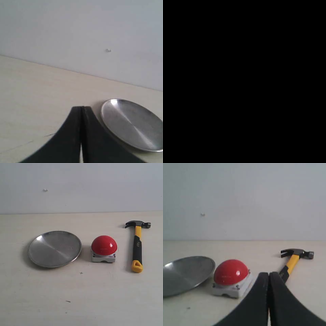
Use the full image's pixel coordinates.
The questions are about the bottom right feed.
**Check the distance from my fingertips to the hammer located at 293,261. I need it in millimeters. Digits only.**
409

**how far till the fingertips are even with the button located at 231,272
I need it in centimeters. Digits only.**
26.8

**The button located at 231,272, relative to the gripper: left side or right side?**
left

